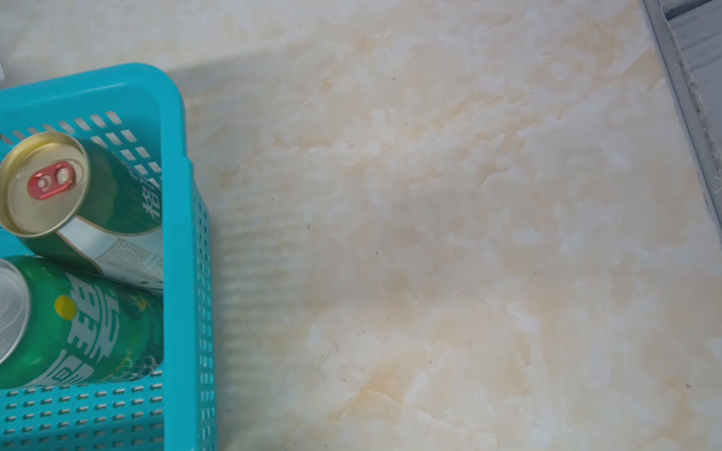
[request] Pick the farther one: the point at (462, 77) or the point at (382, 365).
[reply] point at (462, 77)
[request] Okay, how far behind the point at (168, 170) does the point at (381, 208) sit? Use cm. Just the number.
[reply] 9.6
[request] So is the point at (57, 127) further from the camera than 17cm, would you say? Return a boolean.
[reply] true
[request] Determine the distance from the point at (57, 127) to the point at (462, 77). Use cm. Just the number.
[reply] 29.1
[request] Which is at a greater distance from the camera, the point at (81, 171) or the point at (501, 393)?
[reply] point at (501, 393)
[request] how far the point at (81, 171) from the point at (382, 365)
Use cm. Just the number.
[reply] 20.7
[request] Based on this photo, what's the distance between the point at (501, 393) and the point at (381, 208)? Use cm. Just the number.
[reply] 15.1
